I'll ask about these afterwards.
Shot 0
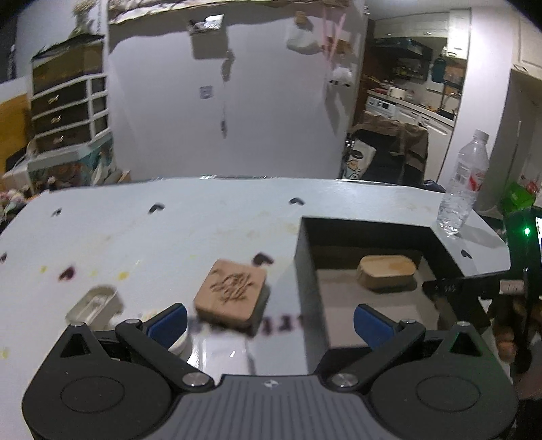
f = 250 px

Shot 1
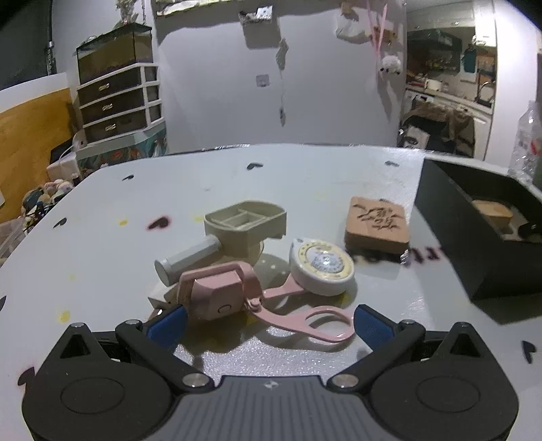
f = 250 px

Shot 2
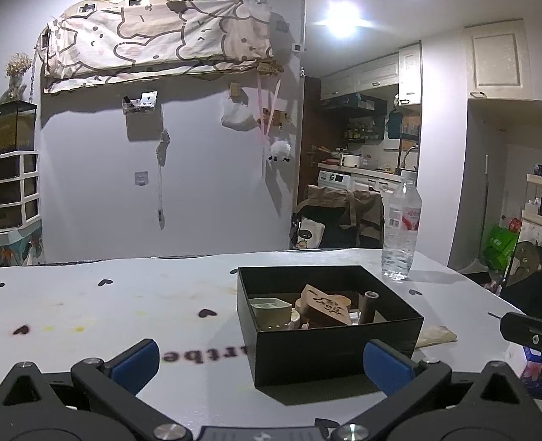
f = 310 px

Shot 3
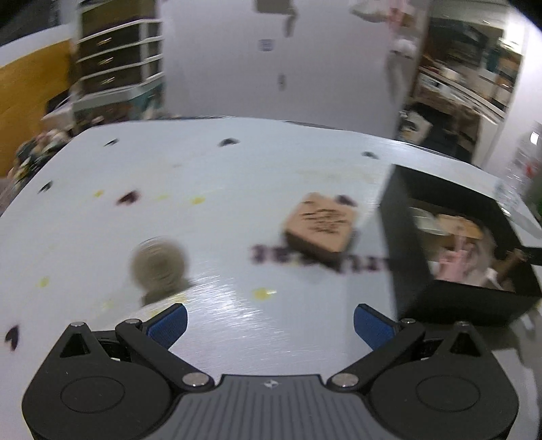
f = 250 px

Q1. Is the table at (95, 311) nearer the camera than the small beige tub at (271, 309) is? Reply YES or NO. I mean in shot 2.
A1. NO

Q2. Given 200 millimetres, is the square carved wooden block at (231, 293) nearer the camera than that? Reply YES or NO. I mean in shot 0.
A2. NO

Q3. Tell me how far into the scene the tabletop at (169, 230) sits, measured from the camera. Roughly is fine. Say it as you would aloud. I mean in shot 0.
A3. three hundred sixty-one millimetres

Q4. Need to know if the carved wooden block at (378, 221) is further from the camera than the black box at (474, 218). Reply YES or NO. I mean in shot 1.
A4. YES

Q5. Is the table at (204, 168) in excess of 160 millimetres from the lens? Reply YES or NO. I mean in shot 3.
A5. YES

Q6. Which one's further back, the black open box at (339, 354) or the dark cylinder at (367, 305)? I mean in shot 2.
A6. the dark cylinder

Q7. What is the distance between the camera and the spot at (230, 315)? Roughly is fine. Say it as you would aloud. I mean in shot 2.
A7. four hundred seventeen millimetres

